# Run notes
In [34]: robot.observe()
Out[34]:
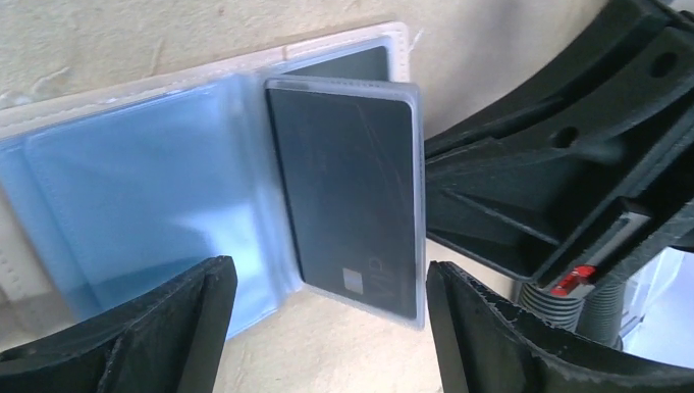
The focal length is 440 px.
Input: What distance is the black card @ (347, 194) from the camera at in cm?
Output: 15.2
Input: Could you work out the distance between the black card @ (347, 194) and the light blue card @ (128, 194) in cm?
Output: 7.1
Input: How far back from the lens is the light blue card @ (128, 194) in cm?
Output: 14.0
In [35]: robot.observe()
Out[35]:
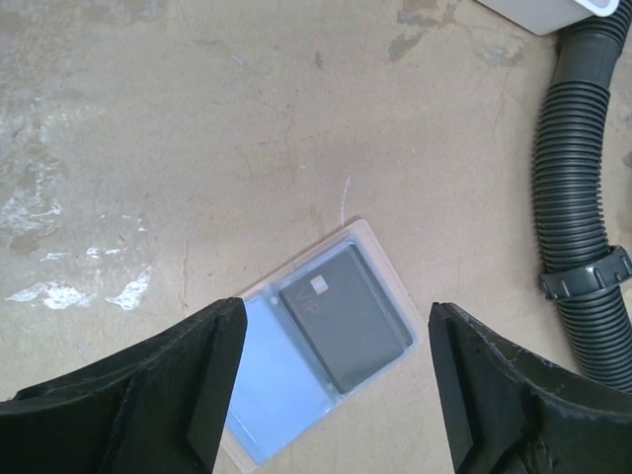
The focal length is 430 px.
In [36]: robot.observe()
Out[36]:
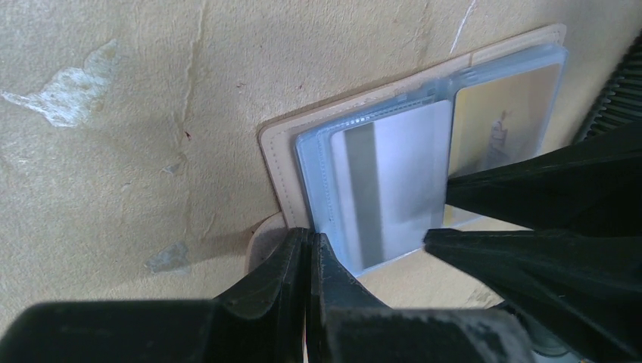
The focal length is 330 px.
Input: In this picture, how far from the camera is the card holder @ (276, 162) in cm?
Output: 13.1
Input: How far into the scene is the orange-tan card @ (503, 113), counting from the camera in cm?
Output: 15.8
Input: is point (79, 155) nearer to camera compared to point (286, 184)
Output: Yes
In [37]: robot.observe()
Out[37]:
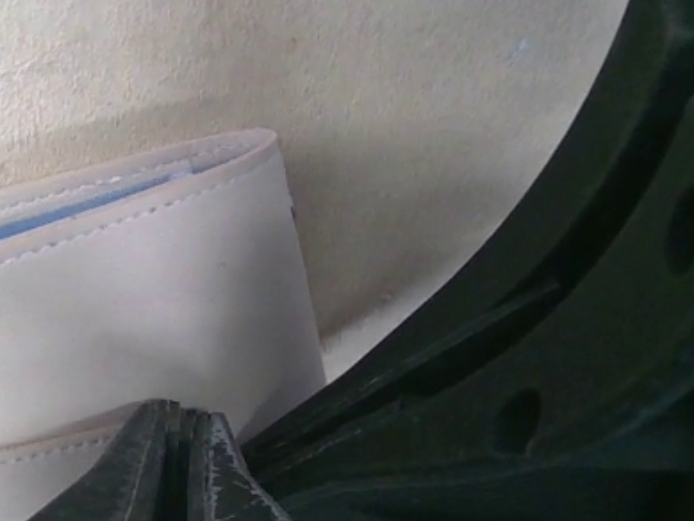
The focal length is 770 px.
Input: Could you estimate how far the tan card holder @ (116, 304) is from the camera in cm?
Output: 13.6
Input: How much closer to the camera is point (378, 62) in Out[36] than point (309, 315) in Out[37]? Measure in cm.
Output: 3.4
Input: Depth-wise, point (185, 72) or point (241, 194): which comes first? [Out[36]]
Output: point (185, 72)
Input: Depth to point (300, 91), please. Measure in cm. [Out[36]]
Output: 12.1
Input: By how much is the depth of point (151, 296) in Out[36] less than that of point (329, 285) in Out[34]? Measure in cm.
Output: 4.7
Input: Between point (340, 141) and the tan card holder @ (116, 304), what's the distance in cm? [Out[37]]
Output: 6.2
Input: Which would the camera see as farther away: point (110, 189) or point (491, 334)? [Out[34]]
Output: point (110, 189)
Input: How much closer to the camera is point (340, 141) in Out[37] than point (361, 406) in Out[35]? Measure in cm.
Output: 13.8
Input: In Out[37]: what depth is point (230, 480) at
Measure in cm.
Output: 9.8
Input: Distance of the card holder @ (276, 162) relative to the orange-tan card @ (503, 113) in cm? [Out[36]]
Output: 11.3
